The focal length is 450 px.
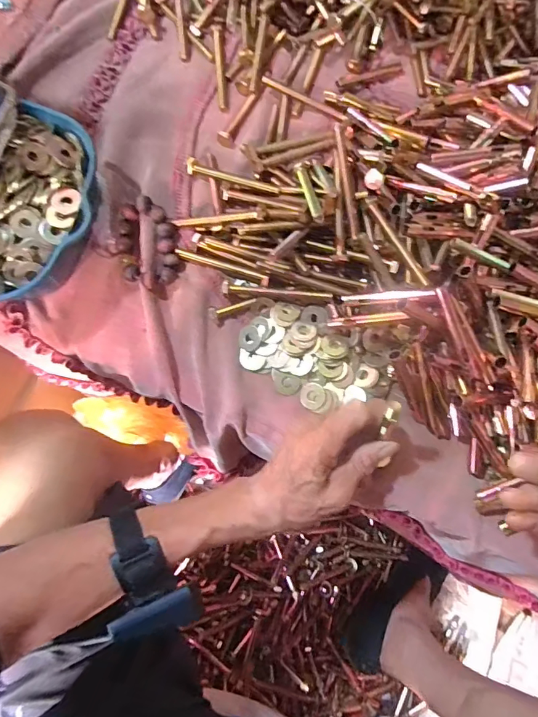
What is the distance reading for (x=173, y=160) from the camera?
0.484 m

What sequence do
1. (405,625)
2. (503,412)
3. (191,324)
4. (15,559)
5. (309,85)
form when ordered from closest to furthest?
(15,559) → (503,412) → (191,324) → (309,85) → (405,625)

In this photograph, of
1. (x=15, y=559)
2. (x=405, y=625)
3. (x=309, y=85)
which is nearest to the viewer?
(x=15, y=559)

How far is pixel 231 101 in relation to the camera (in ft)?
1.650

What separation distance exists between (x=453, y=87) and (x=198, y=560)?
76.3cm

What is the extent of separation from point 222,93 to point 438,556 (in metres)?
0.581

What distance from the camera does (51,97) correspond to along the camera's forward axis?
50.3 cm

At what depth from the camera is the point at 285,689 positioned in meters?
0.703

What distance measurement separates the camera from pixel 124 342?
0.448 m

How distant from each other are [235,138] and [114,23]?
8.17 inches

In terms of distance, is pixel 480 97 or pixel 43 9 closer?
pixel 480 97

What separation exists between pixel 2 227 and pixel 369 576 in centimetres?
73.9

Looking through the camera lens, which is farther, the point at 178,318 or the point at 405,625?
the point at 405,625

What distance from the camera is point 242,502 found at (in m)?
0.370

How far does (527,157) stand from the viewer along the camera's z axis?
0.426 metres

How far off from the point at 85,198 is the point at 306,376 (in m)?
0.253

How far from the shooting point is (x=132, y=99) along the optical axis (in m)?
0.508

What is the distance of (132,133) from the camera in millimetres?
488

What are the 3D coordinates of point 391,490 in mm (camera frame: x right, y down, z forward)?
(114, 122, 410)

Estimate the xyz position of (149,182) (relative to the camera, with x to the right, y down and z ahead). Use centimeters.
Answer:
(-12.2, -18.1, 46.9)

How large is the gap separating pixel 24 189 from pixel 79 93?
0.544 feet

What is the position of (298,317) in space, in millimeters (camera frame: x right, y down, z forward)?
(29, -39, 434)
